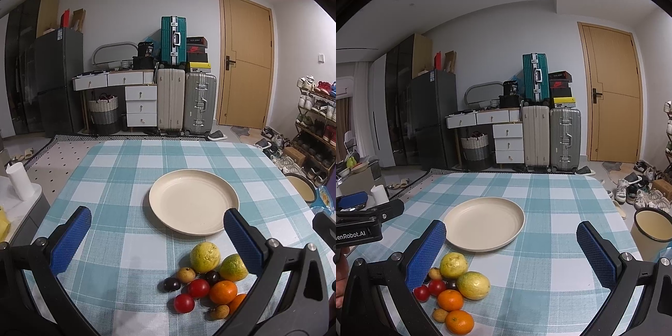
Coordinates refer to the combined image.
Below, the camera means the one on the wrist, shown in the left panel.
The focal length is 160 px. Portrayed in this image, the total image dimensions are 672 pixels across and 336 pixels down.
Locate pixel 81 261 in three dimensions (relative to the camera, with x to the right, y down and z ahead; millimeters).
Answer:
(-146, 165, 211)

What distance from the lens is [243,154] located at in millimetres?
568

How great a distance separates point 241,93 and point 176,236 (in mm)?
2419

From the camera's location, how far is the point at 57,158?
1.308 m

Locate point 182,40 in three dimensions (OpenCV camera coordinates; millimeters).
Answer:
(185, -1361, 1299)

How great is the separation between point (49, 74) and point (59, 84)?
8.95 inches

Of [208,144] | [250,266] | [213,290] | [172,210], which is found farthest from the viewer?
[208,144]

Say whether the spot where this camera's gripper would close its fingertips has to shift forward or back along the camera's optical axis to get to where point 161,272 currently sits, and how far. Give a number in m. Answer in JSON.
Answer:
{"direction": "forward", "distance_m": 0.086}

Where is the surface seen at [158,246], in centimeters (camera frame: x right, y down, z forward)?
(-1.5, 14.0, 26.0)

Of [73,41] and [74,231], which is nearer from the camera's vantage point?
[74,231]

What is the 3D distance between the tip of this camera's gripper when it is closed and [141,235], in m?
0.179

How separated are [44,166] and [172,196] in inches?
56.44

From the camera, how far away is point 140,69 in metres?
1.468

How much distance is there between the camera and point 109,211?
31.8 cm

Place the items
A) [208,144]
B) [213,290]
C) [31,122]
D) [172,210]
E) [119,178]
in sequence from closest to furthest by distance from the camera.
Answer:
[213,290], [172,210], [119,178], [208,144], [31,122]

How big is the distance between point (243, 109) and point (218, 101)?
455mm

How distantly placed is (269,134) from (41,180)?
9.211ft

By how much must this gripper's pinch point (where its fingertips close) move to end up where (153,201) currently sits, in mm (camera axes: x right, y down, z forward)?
(-22, 41, 197)

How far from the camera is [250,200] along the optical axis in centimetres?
36.2

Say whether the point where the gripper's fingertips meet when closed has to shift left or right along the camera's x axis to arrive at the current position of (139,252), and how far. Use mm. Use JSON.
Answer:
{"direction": "left", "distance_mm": 38}

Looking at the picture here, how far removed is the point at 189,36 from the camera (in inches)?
61.65

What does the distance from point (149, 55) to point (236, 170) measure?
1574 millimetres

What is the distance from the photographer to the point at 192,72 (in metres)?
1.506

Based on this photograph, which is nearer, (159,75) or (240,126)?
(159,75)

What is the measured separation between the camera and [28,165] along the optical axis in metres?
1.160

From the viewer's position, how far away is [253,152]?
58.9 centimetres

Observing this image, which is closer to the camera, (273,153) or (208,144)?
(208,144)
